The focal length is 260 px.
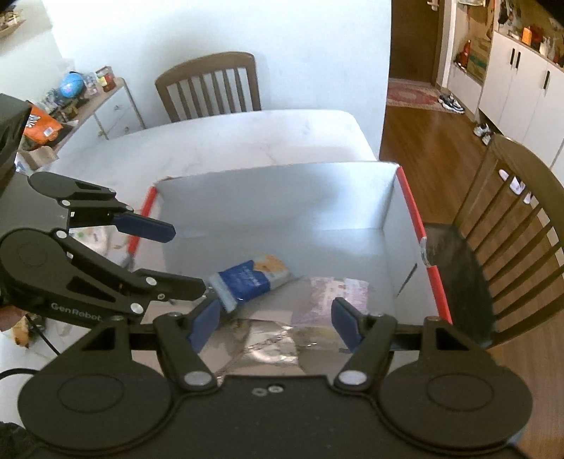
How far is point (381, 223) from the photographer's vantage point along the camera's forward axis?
0.326 meters

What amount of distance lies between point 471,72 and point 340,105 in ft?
5.832

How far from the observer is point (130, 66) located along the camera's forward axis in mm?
945

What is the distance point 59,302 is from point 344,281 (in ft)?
0.768

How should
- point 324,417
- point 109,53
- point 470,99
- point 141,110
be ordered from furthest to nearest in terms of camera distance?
point 470,99 → point 141,110 → point 109,53 → point 324,417

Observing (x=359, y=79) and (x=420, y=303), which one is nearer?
(x=420, y=303)

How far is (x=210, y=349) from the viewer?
10.67 inches

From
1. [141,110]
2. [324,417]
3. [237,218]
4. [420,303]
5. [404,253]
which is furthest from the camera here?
[141,110]

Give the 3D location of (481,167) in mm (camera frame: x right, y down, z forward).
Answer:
(544, -195, 519)

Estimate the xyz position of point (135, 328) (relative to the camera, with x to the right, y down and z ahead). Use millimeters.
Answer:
(-52, 32, 83)

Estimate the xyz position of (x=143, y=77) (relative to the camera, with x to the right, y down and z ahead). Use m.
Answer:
(-0.671, -0.823, 1.007)

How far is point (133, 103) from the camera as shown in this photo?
111.7cm

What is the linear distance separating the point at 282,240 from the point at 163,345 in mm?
278

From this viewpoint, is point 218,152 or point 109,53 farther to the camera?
point 109,53

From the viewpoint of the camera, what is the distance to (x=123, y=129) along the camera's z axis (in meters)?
1.083

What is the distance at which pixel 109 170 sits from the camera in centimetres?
53.0

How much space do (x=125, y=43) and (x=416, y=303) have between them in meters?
1.461

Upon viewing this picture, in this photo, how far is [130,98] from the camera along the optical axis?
108.9 centimetres

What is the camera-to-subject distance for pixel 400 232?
0.840 feet

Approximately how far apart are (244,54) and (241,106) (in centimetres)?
27.8

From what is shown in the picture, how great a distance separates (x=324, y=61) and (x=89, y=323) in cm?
124.5

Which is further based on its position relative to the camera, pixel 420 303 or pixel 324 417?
pixel 420 303

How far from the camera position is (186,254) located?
1.142 ft
